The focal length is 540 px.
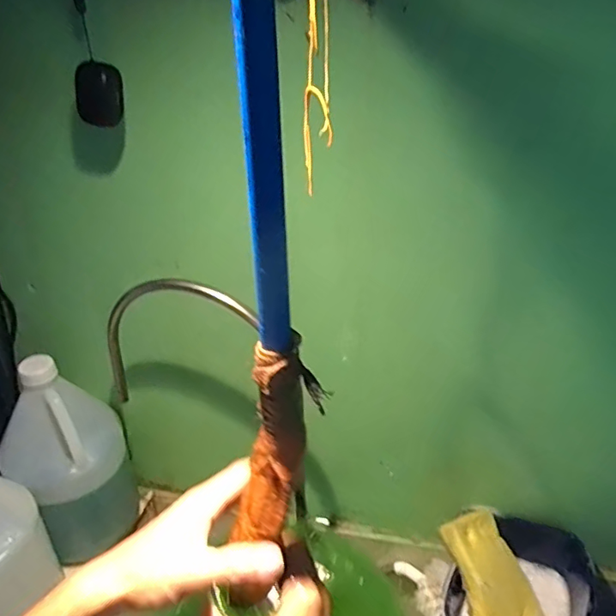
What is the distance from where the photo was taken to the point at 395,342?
25.53 inches

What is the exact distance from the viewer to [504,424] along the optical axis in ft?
2.208

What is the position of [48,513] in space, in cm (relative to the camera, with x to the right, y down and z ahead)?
(-32.0, 25.3, 66.7)

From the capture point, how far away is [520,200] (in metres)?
0.539

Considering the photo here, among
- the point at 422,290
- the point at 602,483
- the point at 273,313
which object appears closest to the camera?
the point at 273,313

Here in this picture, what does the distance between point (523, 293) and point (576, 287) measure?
0.053 metres

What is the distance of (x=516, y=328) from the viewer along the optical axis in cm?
60.2

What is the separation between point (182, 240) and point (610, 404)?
2.046 feet

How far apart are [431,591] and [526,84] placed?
0.637 metres

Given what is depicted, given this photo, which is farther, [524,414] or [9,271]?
[9,271]

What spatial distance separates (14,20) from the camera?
74.3 cm

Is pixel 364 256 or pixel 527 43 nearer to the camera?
pixel 527 43

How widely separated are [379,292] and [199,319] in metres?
0.263

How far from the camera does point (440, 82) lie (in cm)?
48.9

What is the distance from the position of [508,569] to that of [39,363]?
0.634 meters

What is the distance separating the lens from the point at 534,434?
66.8 centimetres

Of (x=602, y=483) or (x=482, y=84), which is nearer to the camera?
(x=482, y=84)

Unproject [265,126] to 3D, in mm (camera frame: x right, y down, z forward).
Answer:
(-22, -94, 280)

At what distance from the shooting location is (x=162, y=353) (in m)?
0.753

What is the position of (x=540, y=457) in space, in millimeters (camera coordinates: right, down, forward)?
(298, 192, 687)

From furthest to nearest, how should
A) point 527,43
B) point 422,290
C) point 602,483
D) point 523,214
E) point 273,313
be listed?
point 602,483, point 422,290, point 523,214, point 527,43, point 273,313

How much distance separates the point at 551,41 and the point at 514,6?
0.046 meters

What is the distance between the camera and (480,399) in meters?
0.660
